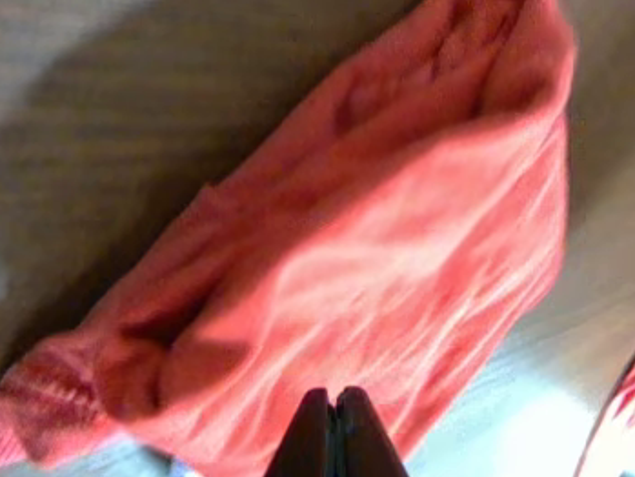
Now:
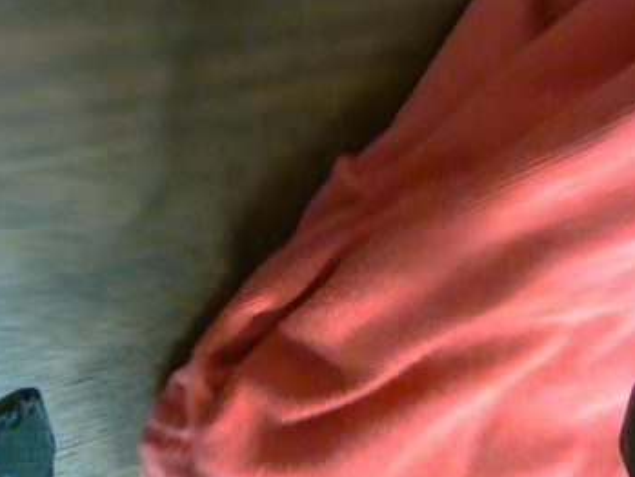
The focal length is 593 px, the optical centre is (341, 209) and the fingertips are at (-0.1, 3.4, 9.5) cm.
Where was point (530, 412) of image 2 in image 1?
[304, 377]
